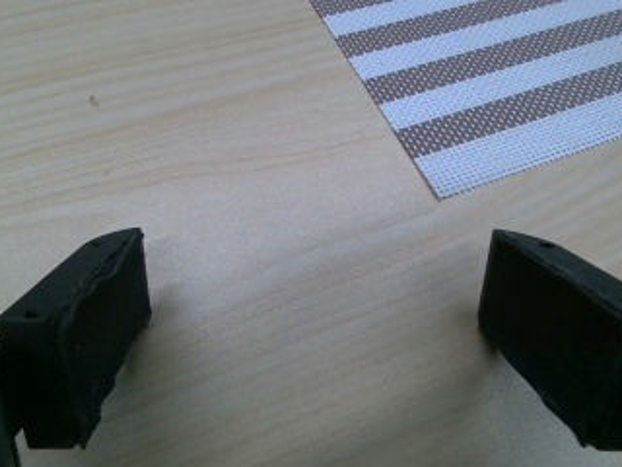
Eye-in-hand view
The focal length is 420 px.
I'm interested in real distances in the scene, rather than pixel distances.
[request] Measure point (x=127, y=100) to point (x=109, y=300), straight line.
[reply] 8.5 centimeters
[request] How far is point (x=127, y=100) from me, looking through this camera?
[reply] 13.2 centimeters
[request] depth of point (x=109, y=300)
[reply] 7.1 centimeters
